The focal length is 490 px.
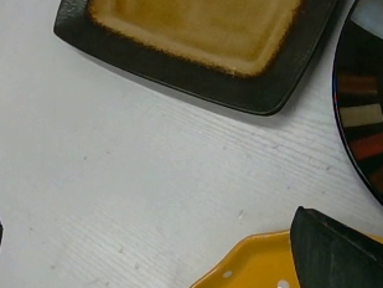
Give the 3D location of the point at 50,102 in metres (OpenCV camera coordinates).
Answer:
(-0.117, -0.034, 0.394)

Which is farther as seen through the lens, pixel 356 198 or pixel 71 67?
pixel 71 67

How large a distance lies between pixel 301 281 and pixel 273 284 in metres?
0.184

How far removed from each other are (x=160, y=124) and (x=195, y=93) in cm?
4.2

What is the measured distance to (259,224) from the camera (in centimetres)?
33.3

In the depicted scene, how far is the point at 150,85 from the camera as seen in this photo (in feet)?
1.217

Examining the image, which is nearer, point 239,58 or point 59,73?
point 239,58

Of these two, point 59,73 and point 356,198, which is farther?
point 59,73

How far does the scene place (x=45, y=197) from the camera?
0.382m

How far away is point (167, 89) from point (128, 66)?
3.4 centimetres

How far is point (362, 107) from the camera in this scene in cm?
30.6

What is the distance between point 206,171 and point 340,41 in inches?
4.79

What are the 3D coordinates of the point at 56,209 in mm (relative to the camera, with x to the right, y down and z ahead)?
(-107, 52, 378)

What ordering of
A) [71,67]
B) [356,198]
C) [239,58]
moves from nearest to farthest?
[356,198] < [239,58] < [71,67]

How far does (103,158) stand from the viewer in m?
0.373

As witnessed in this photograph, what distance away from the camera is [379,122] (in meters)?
0.305

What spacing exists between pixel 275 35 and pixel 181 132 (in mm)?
93

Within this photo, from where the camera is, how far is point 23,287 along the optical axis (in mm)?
376

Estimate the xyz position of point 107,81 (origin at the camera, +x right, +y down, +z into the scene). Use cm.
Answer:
(-6.7, -4.9, 38.2)

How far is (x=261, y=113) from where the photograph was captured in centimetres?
32.0

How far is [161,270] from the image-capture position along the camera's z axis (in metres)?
0.347

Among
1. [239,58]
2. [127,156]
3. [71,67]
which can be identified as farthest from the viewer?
[71,67]

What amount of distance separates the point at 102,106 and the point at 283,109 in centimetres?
13.8
